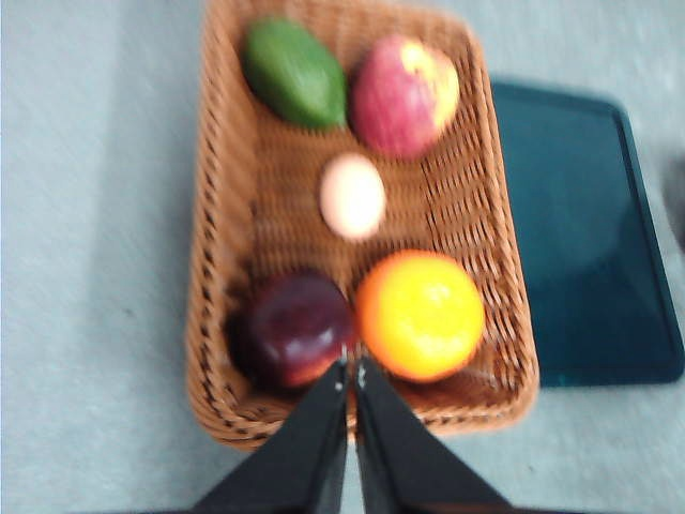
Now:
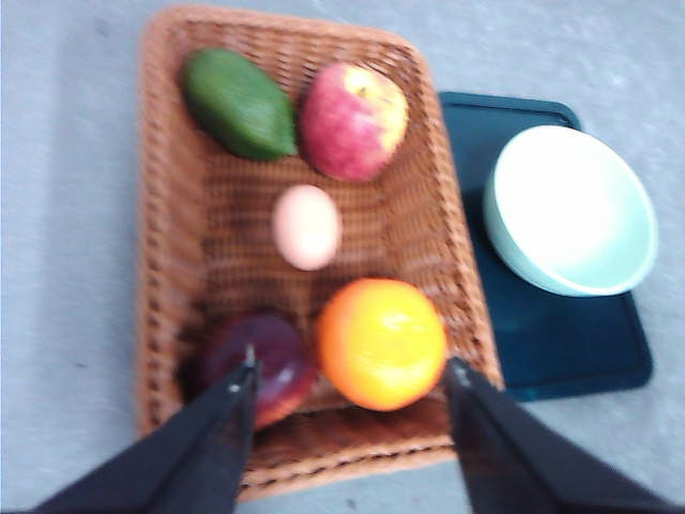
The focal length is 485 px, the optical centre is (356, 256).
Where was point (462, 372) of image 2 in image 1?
on the gripper
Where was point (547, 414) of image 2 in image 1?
[574, 401]
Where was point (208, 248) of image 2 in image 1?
[256, 211]
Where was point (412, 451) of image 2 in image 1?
[447, 420]
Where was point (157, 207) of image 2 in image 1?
[214, 164]
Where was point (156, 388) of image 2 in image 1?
[208, 335]
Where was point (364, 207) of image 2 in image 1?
[409, 182]
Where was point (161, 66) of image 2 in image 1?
[223, 29]
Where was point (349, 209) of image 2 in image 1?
[394, 183]
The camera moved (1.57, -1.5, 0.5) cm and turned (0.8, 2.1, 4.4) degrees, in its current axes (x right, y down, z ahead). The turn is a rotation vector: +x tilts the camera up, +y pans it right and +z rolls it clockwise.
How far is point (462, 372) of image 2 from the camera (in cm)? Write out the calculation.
In image 1: it moves with the camera, so can't triangulate
Estimated depth ~ 11.5 cm
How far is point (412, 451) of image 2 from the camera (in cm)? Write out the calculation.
In image 1: (447, 420)
Lens distortion: small
Without the rotation = (447, 420) rotated by (-0.8, -2.1, -4.4) degrees = (442, 420)
Disparity in y = 420 - 451 = -31 px
Pixels from centre = 420 - 256 = 164 px
Depth = (focal length * move down - pixels from centre * move ahead) / disparity = (485 * (-1.5) - 164 * 0.5) / (-31) = (-727.5 - 82) / (-31) = -809.5 / (-31) = 26.1 cm
